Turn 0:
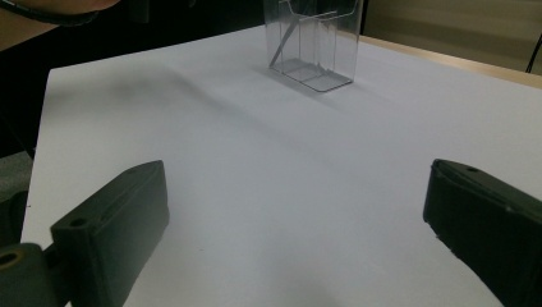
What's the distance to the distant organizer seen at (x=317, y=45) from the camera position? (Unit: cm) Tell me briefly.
31.1 cm or so.
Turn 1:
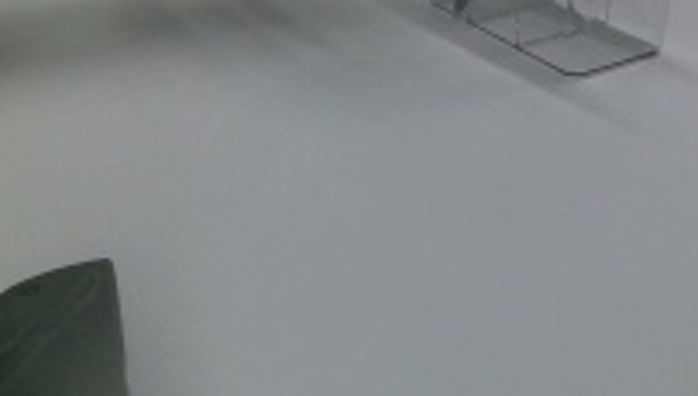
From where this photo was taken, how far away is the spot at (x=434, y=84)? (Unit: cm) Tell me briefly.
Its depth is about 34.6 cm.
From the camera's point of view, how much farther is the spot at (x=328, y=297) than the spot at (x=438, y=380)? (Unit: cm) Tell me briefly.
About 3.2 cm further away.
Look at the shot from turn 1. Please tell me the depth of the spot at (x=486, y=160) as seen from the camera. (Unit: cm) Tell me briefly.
About 28.7 cm from the camera.
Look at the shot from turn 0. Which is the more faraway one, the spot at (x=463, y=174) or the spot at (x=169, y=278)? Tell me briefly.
The spot at (x=169, y=278) is the farther one.
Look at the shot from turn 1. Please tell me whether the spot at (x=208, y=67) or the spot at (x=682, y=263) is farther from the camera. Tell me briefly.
The spot at (x=208, y=67) is further away.
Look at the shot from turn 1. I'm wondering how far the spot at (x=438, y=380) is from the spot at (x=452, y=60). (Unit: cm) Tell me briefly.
Best guess: 20.8 cm.
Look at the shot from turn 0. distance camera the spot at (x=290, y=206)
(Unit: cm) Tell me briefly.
20.0 cm or so.
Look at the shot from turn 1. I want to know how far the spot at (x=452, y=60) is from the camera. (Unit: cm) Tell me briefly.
36.6 cm from the camera.
